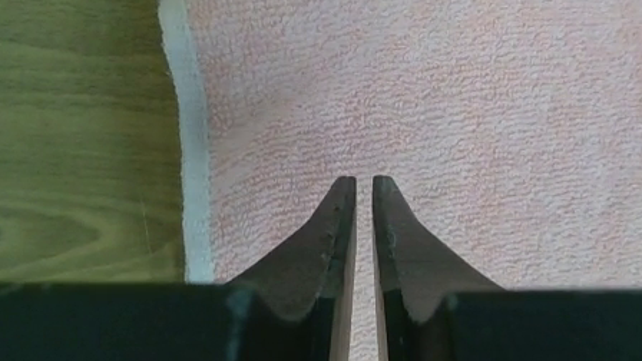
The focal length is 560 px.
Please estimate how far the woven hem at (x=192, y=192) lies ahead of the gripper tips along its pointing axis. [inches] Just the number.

0.3

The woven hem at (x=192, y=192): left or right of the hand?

left

